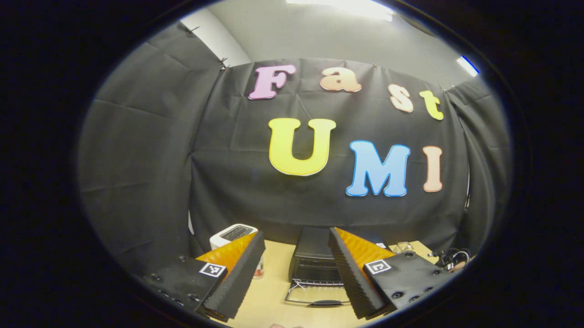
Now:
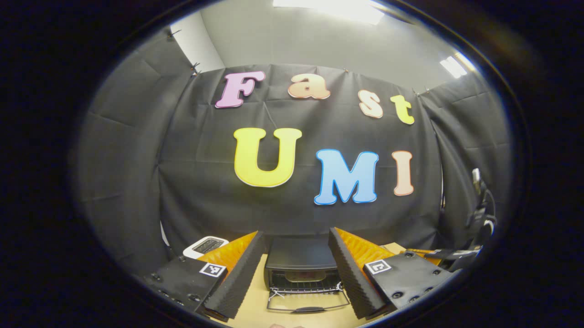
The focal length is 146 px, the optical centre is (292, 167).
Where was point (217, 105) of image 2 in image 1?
[250, 96]
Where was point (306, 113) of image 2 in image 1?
[339, 105]
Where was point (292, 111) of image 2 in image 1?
[325, 103]
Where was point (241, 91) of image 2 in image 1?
[273, 83]
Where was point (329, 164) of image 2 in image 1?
[362, 155]
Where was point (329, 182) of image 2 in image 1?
[361, 174]
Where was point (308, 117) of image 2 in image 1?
[341, 109]
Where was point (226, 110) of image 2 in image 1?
[259, 101]
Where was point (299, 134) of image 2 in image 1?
[333, 124]
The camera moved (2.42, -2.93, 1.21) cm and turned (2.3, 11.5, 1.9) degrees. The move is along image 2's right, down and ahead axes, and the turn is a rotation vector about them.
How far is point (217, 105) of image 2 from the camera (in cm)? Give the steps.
In image 1: (250, 96)
Lens distortion: too large to triangulate
Estimated depth ≈ 74.1 cm
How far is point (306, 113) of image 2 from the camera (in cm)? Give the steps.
In image 1: (339, 105)
Lens distortion: too large to triangulate
Estimated depth ≈ 74.3 cm
